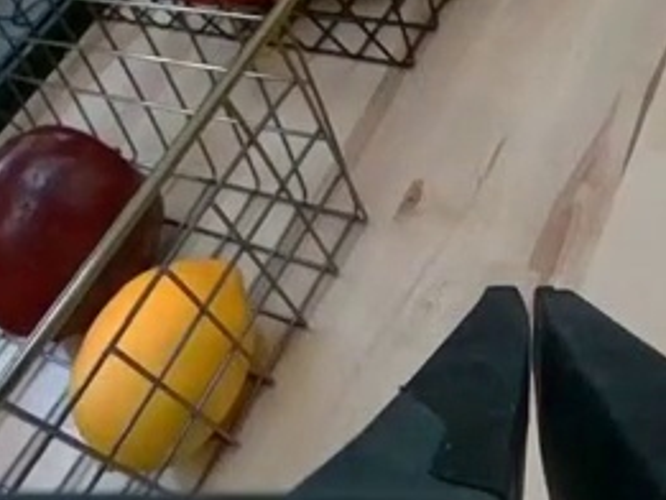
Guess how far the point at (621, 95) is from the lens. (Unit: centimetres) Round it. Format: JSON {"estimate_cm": 33}
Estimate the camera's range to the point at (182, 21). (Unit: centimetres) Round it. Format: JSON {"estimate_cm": 49}
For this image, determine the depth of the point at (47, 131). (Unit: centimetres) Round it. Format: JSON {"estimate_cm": 37}
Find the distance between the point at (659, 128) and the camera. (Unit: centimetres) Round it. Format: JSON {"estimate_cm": 31}
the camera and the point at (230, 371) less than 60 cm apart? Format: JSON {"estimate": true}
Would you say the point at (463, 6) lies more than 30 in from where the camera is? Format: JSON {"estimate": false}
